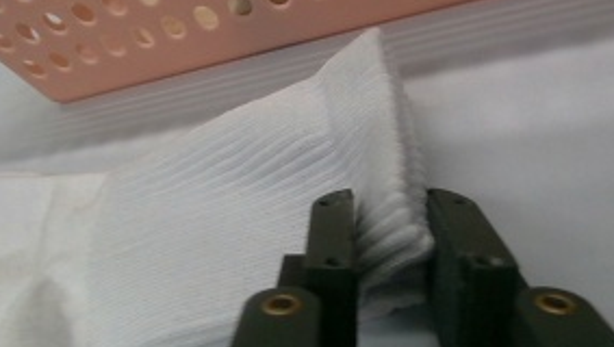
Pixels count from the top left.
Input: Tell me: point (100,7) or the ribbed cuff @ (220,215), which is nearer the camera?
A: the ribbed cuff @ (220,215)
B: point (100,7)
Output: A
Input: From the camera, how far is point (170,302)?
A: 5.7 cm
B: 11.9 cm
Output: B
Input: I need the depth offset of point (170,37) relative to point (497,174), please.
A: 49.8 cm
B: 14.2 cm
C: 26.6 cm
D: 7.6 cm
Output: D
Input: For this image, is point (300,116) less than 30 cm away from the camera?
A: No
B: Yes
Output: B
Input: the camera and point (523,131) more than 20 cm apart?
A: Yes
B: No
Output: B
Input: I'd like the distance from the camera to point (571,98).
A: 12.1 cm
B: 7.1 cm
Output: A
